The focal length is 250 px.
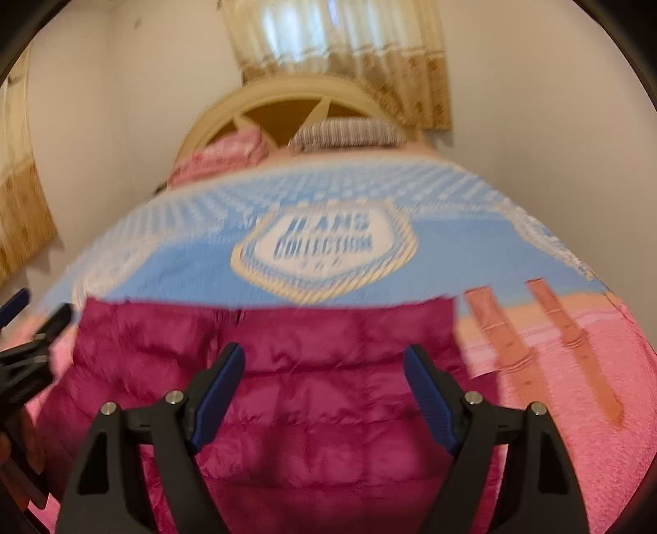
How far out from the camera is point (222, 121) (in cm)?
135.1

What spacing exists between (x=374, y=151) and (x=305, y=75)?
2.365ft

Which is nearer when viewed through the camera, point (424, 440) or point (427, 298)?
point (424, 440)

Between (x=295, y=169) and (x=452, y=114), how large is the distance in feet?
4.011

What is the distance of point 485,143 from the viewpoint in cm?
131.1

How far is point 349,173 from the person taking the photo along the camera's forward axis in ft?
2.564

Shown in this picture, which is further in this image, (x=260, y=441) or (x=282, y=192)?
(x=282, y=192)

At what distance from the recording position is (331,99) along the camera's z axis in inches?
49.49

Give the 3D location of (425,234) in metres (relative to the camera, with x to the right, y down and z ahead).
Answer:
(0.184, -0.082, 0.420)

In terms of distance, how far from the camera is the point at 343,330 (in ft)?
0.743

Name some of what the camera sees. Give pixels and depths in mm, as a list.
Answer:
- magenta quilted puffer jacket (312, 419): 173 mm
- pink pillow (230, 152): 1131 mm
- striped pillow (349, 132): 1142 mm
- cream headboard (288, 103): 1281 mm

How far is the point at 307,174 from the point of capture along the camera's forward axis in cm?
82.0

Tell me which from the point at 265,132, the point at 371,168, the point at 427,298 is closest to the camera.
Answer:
the point at 427,298

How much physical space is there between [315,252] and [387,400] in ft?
0.905

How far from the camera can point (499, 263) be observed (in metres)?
0.330

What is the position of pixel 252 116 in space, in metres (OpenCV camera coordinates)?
(-0.440, -1.053, 1.337)

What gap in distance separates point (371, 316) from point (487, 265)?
0.236 metres

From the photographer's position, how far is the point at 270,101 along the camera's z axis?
1275 mm
